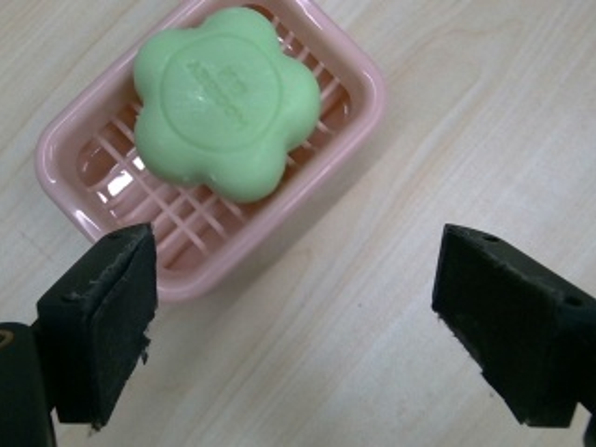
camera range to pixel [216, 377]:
0.172 m
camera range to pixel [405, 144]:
0.188 m
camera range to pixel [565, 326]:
0.069 m
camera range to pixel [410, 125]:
0.188 m
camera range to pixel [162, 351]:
0.170 m
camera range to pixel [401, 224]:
0.185 m
